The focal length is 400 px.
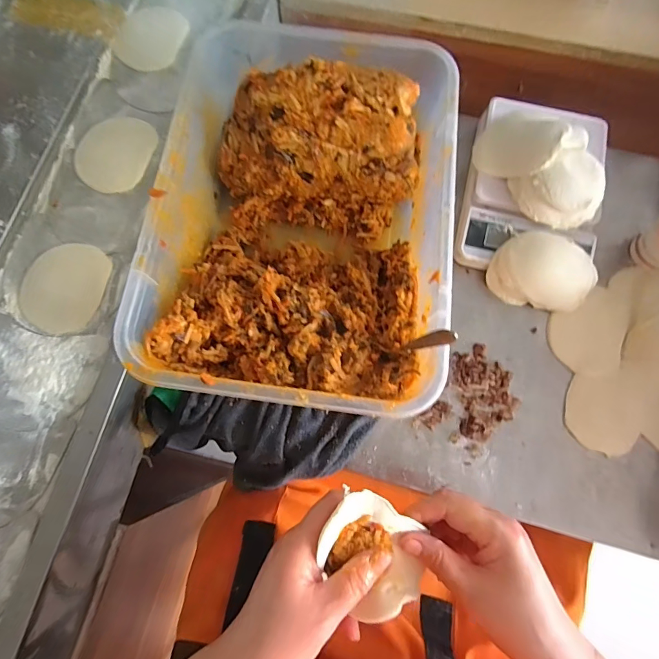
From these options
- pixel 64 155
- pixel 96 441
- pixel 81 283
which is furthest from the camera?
pixel 64 155

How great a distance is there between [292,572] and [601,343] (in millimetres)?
413

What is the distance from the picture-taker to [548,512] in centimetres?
41.5

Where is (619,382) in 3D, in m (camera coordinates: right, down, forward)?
(0.323, 0.059, 0.442)

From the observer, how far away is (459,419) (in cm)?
43.7

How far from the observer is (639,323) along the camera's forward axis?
17.63 inches

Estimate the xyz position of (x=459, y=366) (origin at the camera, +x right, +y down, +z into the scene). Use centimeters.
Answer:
(14.8, 4.2, 45.2)

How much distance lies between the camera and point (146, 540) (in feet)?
1.736

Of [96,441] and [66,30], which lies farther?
[66,30]

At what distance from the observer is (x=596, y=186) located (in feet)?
1.393

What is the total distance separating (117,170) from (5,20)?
27.3cm

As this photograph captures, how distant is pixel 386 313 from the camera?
404mm

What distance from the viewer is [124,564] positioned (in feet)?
1.600

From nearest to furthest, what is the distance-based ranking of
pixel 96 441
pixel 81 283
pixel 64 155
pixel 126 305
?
1. pixel 126 305
2. pixel 96 441
3. pixel 81 283
4. pixel 64 155

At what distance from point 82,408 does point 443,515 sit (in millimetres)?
358

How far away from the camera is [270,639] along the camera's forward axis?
0.793 feet

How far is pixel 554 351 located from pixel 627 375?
0.261ft

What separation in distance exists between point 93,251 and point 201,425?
0.750 ft

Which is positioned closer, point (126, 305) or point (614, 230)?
point (126, 305)

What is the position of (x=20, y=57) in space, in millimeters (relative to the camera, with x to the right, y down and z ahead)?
(-385, -340, 495)

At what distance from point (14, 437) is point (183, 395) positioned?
0.170 m

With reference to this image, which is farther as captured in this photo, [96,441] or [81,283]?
[81,283]

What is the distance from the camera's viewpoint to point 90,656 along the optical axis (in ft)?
1.520
